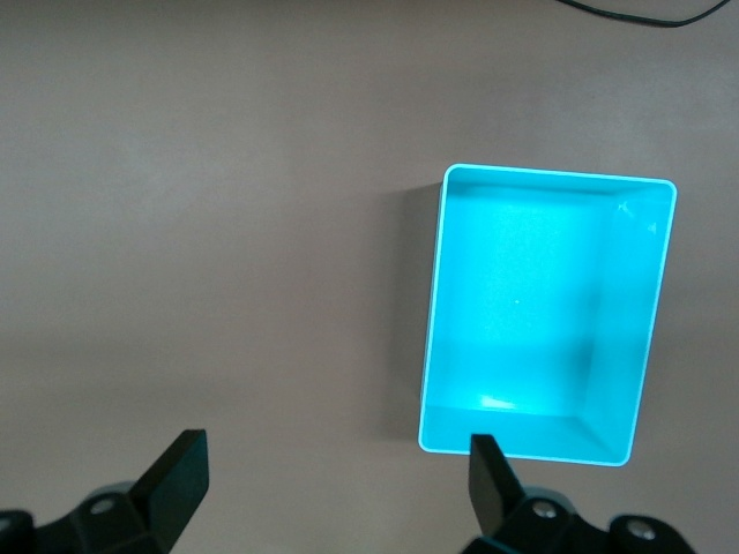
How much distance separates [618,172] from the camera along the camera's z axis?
55.2 cm

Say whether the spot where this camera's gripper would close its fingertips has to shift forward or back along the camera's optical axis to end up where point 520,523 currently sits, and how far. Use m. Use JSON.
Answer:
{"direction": "back", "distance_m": 0.064}

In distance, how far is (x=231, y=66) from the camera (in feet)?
1.781

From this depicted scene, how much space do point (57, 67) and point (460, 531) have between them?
0.812m

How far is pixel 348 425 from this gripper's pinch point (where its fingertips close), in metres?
0.469

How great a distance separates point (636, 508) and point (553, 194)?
1.494 ft

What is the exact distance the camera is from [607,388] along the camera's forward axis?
0.544m

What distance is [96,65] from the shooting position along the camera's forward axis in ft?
1.793

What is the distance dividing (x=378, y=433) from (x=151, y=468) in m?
0.518

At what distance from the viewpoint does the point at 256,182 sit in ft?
1.850

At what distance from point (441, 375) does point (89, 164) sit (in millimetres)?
532

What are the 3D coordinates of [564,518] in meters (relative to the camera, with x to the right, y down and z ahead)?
(0.044, 0.055, 0.101)

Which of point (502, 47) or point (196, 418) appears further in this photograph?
point (196, 418)

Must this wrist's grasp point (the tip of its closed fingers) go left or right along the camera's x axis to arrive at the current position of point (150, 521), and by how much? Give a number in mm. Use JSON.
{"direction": "left", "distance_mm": 46}

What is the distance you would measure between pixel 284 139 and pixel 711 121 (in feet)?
1.714

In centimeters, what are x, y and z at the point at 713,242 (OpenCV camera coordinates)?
(43.2, -4.5, 56.0)

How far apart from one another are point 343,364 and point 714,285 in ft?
1.609

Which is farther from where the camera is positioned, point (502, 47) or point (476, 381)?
point (476, 381)

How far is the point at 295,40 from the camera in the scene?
21.12 inches

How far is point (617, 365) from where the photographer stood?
0.534m

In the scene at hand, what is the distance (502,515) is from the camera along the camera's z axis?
0.113 metres

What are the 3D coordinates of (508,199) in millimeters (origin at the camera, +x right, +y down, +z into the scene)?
(170, -99, 556)

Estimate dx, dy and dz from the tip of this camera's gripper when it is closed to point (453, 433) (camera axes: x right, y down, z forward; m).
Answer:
(0.109, 0.129, 0.379)

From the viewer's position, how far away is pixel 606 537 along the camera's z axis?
0.100 meters
